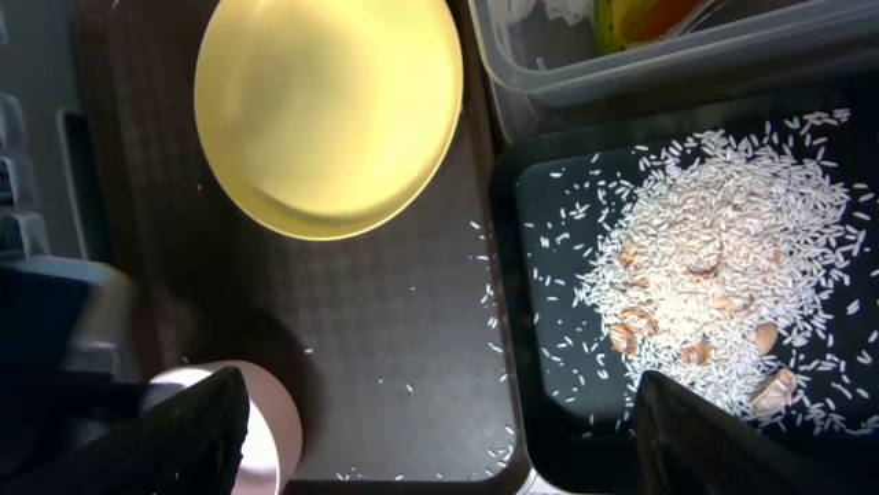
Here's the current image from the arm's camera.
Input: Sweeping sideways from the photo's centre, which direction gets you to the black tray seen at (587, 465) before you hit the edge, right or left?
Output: right
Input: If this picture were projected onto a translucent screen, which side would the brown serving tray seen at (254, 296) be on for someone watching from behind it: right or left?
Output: right
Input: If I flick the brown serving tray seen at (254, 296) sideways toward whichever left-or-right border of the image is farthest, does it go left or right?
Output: right
